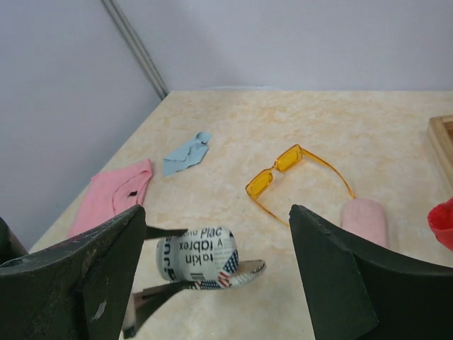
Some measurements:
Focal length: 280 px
The longest visible dimension of the light blue cloth is 143 mm.
